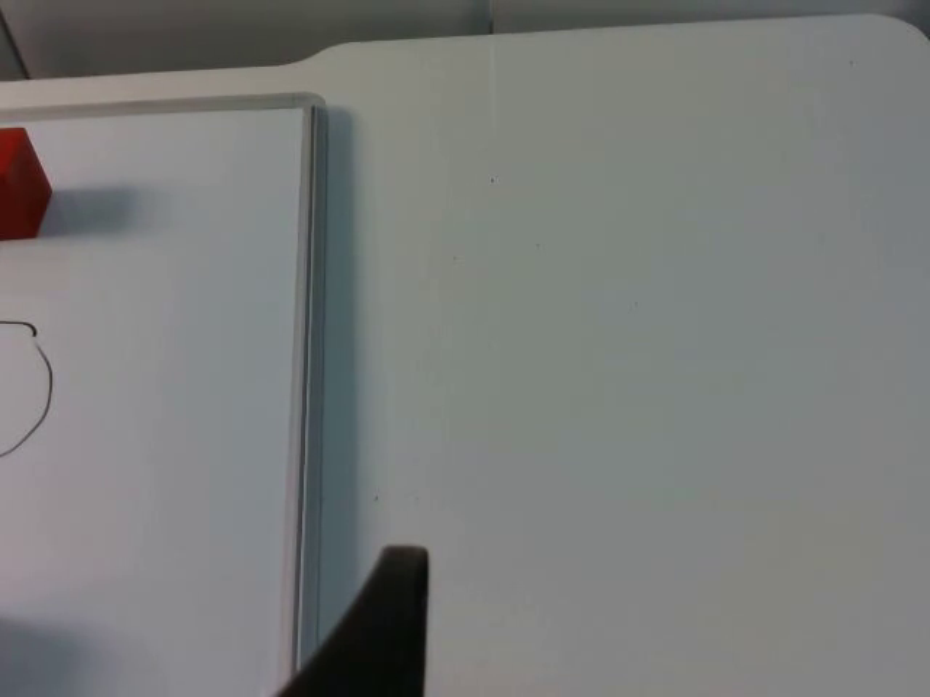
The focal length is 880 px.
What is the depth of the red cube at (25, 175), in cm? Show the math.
Actual size ≈ 6.5 cm
Endpoints: (25, 131), (25, 237)
Apparent size = 237 − 131 = 106 px
Depth = focal length × actual size ÷ apparent size = 880 × 6.5 ÷ 106 = 54.0 cm
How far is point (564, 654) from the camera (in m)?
0.388
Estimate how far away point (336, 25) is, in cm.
75.2
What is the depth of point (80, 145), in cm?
62.4
